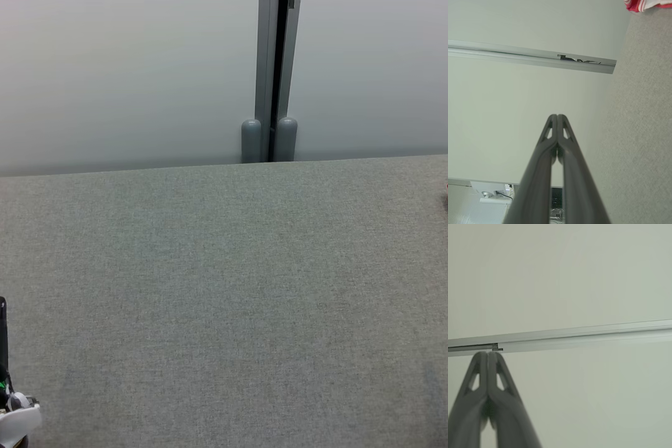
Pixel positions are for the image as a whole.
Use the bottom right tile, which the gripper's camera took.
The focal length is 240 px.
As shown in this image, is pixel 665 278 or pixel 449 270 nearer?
pixel 449 270

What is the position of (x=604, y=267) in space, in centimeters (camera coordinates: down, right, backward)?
(-18.6, 11.6, -70.3)

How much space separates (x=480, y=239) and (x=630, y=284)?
0.428 metres

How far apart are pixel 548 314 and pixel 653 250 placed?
1.039 feet

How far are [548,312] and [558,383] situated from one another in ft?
0.844

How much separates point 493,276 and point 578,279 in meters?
0.235

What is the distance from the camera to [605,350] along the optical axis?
0.808 meters

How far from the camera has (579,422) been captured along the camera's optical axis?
0.915m

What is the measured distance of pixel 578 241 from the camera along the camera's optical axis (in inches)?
25.96

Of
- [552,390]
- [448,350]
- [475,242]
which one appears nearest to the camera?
[475,242]

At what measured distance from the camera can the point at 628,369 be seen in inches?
33.53

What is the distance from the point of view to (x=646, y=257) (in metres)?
0.718

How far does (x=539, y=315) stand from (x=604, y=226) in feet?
0.922

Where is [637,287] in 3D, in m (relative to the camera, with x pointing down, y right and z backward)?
(-0.136, 0.208, -0.748)

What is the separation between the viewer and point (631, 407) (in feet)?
3.018

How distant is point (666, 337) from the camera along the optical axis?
2.711ft

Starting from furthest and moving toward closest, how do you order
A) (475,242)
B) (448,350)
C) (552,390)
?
(552,390) → (448,350) → (475,242)

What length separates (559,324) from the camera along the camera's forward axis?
2.435 feet

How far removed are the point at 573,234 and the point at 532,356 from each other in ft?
1.203

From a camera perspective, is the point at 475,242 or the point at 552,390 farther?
the point at 552,390

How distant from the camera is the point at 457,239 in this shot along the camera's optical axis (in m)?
0.583

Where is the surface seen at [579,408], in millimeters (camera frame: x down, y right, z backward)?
(257, 65, -888)

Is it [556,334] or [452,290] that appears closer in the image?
[452,290]
